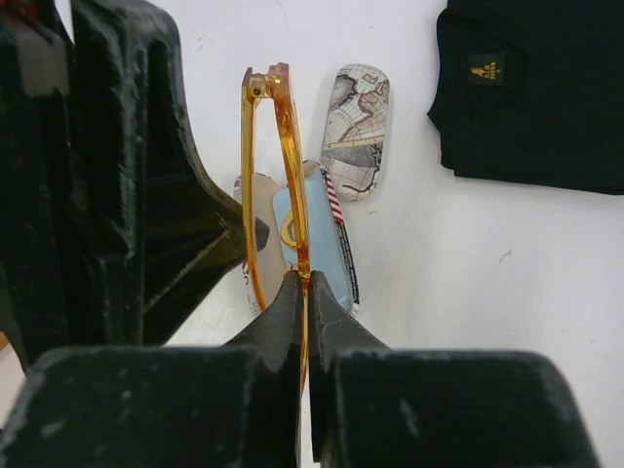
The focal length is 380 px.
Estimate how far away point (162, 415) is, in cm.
3.1
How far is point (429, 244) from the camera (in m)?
0.376
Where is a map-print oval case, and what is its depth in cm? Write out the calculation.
Pixel: (358, 106)
Edges: (326, 128), (384, 136)
Span in the image = sqrt((384 - 326)^2 + (136 - 128)^2) = 59 px
Physical span ≈ 5.9 cm
Distance = focal length * physical span / span in the image = 380 * 5.9 / 59 = 38.0 cm
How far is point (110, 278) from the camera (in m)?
0.086
